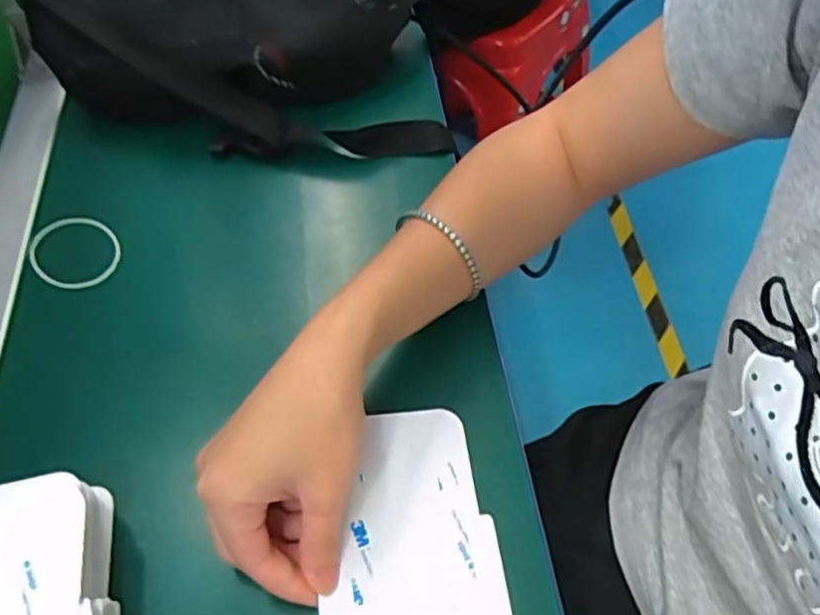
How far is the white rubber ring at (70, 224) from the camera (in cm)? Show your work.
Opposite edges: (26, 253), (121, 253)
True size ≈ 6.3 cm
Size in pixels = 121 - 26 = 95 px
Focal length ≈ 640 px
Distance from the camera = focal length * true size / size in pixels = 640 * 6.3 / 95 = 42.4 cm
